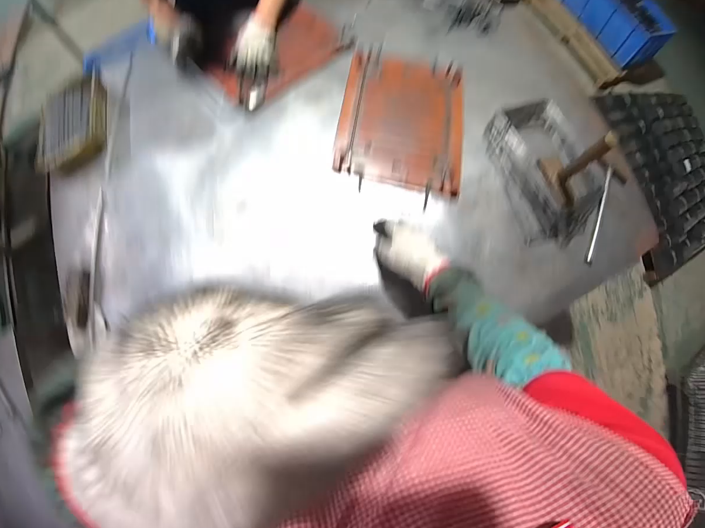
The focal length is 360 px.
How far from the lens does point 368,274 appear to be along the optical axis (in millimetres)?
616

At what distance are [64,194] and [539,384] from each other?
935 mm

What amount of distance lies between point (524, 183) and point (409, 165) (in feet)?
0.773

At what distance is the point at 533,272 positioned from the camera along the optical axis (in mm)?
639

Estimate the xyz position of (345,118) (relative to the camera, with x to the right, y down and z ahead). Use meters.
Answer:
(-0.010, -0.285, 0.665)

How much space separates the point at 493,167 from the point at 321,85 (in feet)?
1.293

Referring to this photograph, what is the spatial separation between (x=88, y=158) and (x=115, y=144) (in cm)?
7.1

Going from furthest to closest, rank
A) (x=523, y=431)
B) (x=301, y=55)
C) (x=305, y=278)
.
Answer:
1. (x=301, y=55)
2. (x=305, y=278)
3. (x=523, y=431)

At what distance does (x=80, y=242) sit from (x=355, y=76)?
689 mm

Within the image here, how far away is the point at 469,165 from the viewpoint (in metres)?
0.664

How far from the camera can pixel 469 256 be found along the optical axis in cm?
63.8

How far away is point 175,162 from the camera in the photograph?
64.6 centimetres

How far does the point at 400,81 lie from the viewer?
0.685m

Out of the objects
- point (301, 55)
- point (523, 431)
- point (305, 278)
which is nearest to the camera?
point (523, 431)

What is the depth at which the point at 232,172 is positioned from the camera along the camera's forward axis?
64.2cm

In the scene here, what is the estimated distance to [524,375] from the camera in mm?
344

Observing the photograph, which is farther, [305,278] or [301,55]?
[301,55]

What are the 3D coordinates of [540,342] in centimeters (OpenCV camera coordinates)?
(21.8, 9.1, 37.0)

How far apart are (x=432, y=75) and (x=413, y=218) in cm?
33.0

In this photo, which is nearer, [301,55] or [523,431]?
[523,431]

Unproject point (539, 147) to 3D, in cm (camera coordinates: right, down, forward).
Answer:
(39.7, -23.7, 65.7)

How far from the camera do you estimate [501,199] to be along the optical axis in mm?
660
